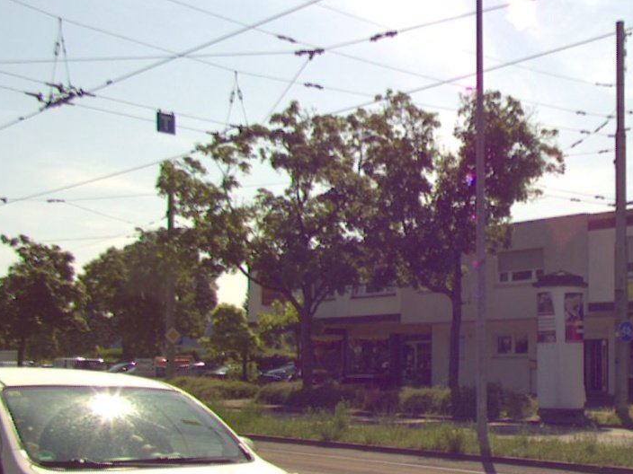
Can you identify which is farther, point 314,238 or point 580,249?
point 314,238

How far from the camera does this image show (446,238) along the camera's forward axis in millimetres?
30476

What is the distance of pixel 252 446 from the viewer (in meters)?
5.47

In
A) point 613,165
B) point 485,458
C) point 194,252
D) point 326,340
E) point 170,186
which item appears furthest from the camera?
point 326,340

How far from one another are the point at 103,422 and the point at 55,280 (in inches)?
2060

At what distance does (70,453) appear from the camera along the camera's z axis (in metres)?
5.91

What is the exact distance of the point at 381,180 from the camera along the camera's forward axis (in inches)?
1226

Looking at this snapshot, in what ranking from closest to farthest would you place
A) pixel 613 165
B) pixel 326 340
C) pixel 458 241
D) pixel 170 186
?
pixel 613 165 → pixel 458 241 → pixel 170 186 → pixel 326 340

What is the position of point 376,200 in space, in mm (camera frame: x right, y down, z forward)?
(2068, -1186, 30413)

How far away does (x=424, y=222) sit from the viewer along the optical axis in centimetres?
2967

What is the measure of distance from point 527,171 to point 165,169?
14.0 m

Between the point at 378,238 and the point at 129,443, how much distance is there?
22444 mm

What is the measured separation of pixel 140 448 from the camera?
6.12 m

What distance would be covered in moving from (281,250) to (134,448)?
103ft

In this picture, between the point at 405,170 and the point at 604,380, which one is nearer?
the point at 405,170

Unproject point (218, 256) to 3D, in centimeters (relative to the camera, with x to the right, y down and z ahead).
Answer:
(-360, 78, 3534)

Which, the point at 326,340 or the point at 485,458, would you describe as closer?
the point at 485,458

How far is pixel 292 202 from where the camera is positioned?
1490 inches

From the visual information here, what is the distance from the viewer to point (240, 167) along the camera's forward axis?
35.5m

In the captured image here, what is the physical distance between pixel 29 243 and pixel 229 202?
28.8 meters

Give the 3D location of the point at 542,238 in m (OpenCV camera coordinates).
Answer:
(8.79, -0.01, 34.25)

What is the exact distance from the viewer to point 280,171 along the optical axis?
34.6 meters

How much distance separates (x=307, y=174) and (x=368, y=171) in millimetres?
2352
